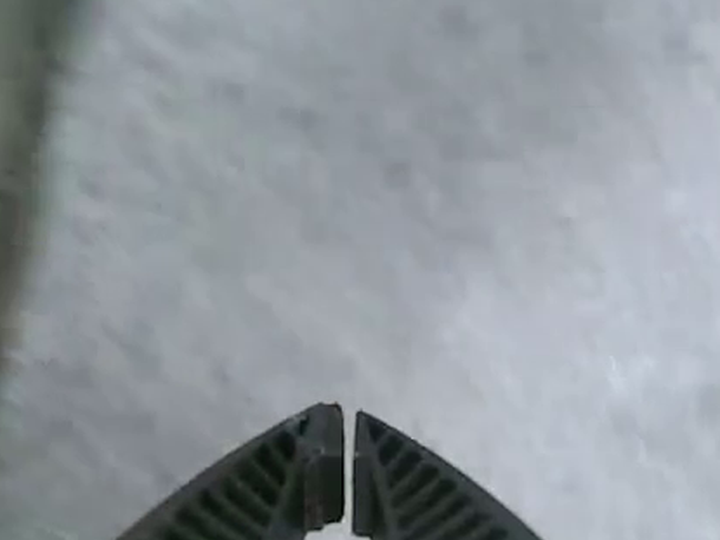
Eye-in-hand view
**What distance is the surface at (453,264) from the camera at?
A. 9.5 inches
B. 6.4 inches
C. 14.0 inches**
A. 9.5 inches

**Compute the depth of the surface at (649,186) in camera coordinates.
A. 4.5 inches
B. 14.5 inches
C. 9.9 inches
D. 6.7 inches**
C. 9.9 inches

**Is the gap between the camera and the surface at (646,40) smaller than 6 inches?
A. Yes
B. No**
B. No

